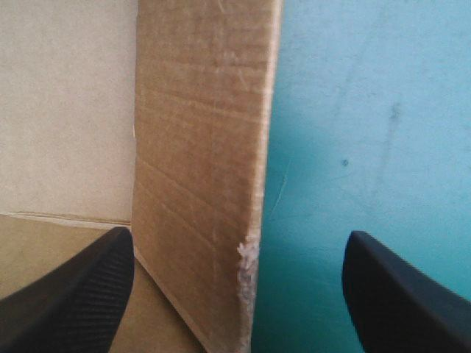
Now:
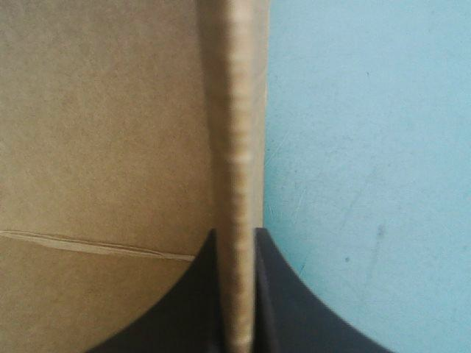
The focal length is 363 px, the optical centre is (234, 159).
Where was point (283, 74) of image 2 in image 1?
out of view
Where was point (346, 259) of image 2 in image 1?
[345, 163]
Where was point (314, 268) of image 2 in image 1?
[299, 183]
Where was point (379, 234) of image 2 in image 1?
[393, 118]
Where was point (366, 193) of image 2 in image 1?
[372, 55]
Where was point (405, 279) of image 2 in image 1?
[431, 176]
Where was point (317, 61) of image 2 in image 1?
out of view
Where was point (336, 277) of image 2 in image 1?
[332, 189]
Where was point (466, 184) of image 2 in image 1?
out of view
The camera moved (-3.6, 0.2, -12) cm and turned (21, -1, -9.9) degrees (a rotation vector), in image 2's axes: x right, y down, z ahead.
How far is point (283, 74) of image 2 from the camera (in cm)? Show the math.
In image 1: out of view, so can't triangulate
Depth by eye: about 34.6 cm
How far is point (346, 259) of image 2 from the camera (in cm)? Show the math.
In image 1: (345, 163)
Lens distortion: small
With the camera's turn undone = (345, 163) rotated by (-21, 1, 9.9) degrees = (347, 325)
Parallax in y = 325 - 259 = 66 px
Pixels from centre = 325 - 159 = 166 px
Depth = (focal length * move down - pixels from centre * move ahead) / parallax = (363 * 0.2 - 166 * (-12)) / 66 = (72.6 - (-1992)) / 66 = 2064.6 / 66 = 31.3 cm
